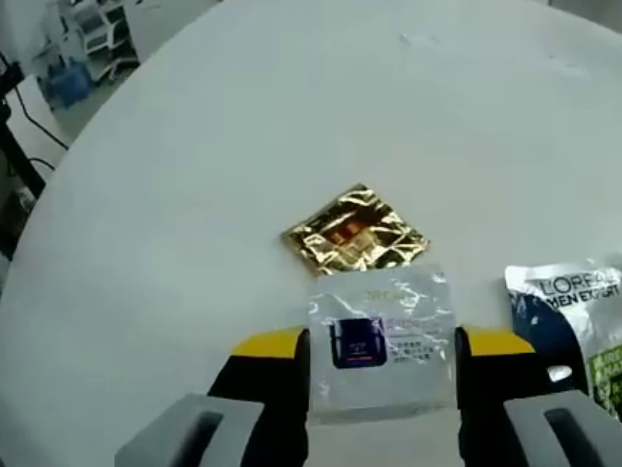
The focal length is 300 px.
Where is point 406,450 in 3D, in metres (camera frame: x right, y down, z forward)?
(0.037, 0.103, 0.110)

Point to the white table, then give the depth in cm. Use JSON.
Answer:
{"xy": [358, 107], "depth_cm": 24.7}

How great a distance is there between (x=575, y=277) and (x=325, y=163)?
18.9 centimetres

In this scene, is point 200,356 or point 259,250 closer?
point 200,356

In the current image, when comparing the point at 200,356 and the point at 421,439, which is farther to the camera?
the point at 200,356

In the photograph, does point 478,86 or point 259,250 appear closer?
point 259,250

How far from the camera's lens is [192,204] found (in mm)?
210

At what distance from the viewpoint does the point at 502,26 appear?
0.369 meters

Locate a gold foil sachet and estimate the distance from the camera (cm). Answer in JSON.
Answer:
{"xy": [355, 232], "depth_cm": 17.8}

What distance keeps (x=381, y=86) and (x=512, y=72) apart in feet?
0.600

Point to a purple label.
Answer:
[359, 343]

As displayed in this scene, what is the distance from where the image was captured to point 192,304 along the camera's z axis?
16.8 cm

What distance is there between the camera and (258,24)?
0.426 meters

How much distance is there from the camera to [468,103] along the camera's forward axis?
0.778 feet

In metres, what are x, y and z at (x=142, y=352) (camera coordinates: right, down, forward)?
(-0.106, 0.073, 0.154)

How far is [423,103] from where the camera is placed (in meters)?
0.242

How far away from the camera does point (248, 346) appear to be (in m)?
0.099

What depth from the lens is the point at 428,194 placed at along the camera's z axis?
7.31 inches

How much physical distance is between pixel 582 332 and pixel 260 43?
47.5 centimetres

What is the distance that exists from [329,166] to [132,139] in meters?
0.228
